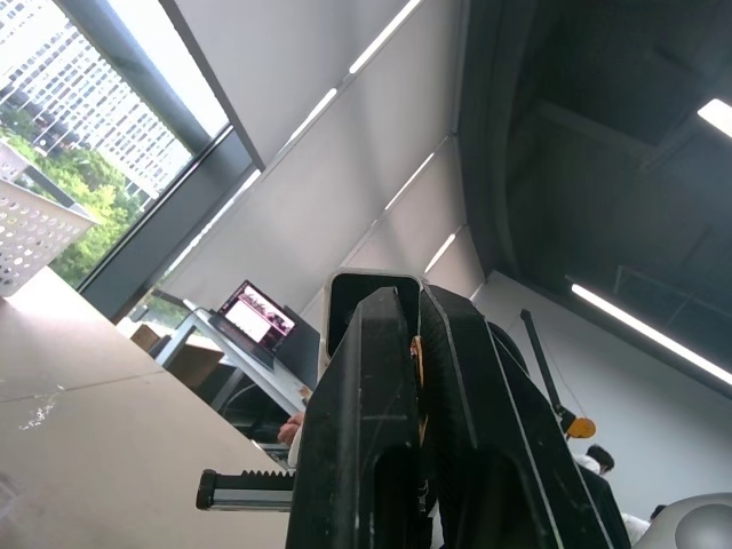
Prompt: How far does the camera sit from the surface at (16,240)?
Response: 435 millimetres

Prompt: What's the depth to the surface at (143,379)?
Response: 561 millimetres

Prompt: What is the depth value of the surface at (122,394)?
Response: 482 millimetres

